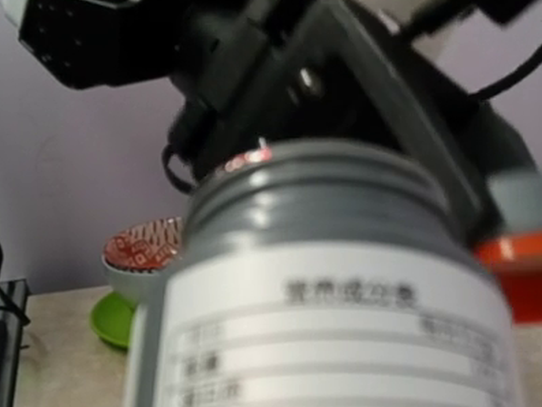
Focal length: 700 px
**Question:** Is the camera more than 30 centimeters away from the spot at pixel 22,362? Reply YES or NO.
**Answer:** YES

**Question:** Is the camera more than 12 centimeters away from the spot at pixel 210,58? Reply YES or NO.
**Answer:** YES

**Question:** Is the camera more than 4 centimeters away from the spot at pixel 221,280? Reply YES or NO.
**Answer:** YES

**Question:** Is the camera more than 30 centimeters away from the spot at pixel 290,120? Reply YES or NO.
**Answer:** NO

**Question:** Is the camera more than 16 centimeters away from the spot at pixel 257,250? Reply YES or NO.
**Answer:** NO

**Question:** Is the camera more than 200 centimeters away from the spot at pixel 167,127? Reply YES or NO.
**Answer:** NO

